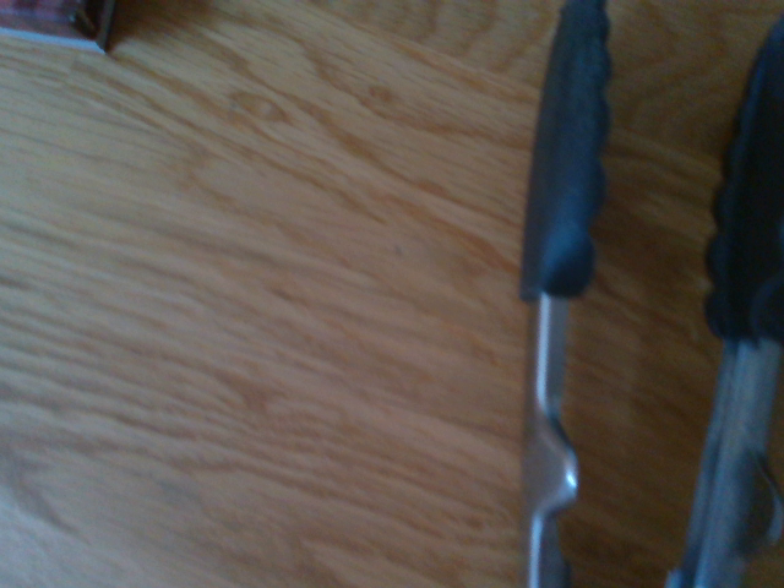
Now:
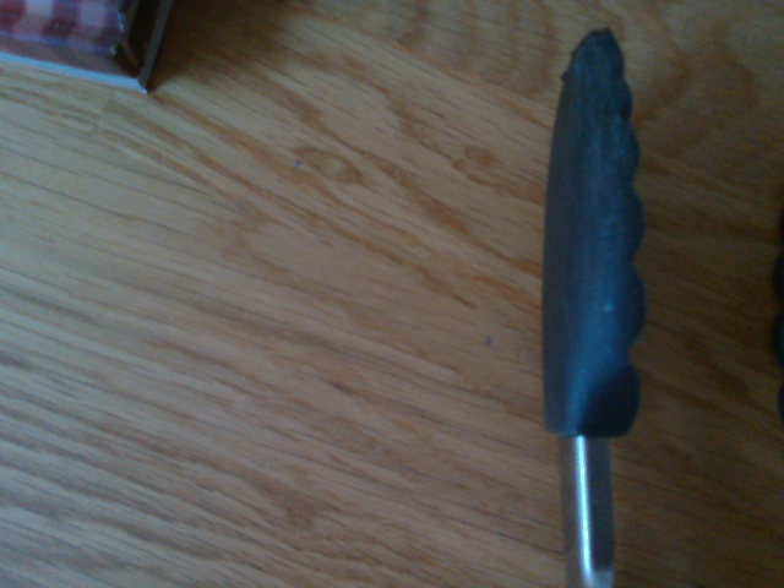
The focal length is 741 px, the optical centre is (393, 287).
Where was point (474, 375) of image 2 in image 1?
[390, 279]
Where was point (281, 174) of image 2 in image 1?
[221, 117]
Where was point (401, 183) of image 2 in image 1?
[323, 119]
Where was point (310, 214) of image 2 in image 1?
[247, 151]
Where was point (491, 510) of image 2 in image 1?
[407, 387]
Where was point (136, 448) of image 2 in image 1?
[118, 350]
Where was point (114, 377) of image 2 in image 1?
[96, 294]
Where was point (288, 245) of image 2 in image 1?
[230, 178]
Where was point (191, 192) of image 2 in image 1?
[147, 137]
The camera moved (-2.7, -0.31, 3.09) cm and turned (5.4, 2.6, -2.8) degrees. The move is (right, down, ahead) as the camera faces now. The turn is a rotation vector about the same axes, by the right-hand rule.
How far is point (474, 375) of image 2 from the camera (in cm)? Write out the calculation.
In image 1: (390, 279)
Lens distortion: small
Without the rotation = (390, 279) rotated by (-5.4, -2.6, 2.8) degrees = (355, 348)
Disparity in x = 355 - 474 = -119 px
Pixels from centre = 355 - 393 = -38 px
Depth = (focal length · move right - pixels from centre · move ahead) / disparity = (741 · (-2.7) - (-38) · 3.09) / (-119) = (-2000.7 - (-117.42)) / (-119) = -1883.28 / (-119) = 15.8 cm
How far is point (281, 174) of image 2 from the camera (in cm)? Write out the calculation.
In image 1: (221, 117)
Lens distortion: small
Without the rotation = (221, 117) rotated by (-5.4, -2.6, 2.8) degrees = (195, 179)
Disparity in x = 195 - 281 = -86 px
Pixels from centre = 195 - 393 = -198 px
Depth = (focal length · move right - pixels from centre · move ahead) / disparity = (741 · (-2.7) - (-198) · 3.09) / (-86) = (-2000.7 - (-611.82)) / (-86) = -1388.88 / (-86) = 16.1 cm
